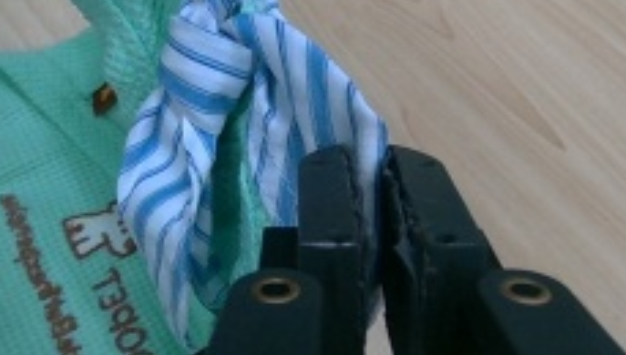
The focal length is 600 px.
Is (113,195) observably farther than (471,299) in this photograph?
Yes

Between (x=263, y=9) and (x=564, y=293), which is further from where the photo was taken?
(x=263, y=9)

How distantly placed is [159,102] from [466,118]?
17.4cm

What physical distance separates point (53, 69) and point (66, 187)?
0.051 m

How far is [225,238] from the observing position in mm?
109

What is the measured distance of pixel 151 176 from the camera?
0.339 ft

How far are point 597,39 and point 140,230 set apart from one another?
0.270m

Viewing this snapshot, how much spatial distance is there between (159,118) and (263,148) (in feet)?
0.075

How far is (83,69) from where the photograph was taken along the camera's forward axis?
227mm

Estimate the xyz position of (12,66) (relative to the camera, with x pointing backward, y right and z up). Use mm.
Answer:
(-222, -114, 42)

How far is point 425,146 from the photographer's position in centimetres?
24.6

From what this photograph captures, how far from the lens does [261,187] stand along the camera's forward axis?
3.94 inches

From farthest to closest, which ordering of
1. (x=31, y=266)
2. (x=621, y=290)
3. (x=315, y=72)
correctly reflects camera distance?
(x=621, y=290) → (x=31, y=266) → (x=315, y=72)

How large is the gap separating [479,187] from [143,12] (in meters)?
0.159

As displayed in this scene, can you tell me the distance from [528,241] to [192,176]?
0.173 meters

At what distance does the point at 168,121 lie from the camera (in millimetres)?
107

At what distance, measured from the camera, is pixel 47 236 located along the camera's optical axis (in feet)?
0.645

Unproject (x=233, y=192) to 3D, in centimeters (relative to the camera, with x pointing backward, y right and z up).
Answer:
(-10.6, -1.4, -0.3)

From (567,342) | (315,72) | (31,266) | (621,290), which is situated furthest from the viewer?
(621,290)

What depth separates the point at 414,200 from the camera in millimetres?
84

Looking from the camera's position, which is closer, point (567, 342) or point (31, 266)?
point (567, 342)

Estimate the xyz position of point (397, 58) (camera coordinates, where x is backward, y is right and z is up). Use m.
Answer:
(-0.263, 0.038, 0.053)

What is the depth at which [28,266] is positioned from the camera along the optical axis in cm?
19.1
